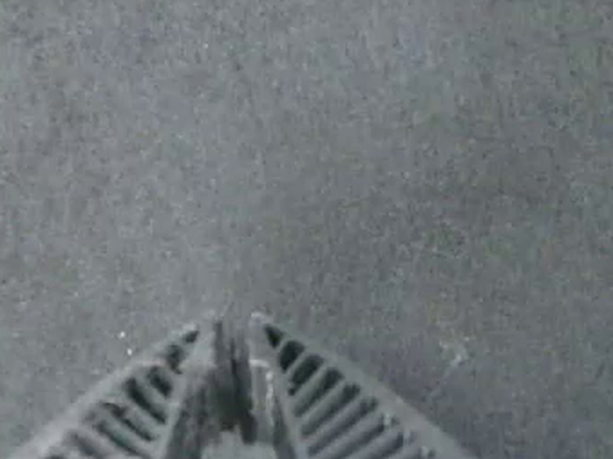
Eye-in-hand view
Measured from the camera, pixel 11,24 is 15 cm away.
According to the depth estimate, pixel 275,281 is 15 cm from the camera.
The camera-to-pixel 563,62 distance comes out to 16 cm.
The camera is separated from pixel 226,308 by 15 cm.
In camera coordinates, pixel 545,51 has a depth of 16 cm.
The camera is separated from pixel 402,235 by 15 cm.
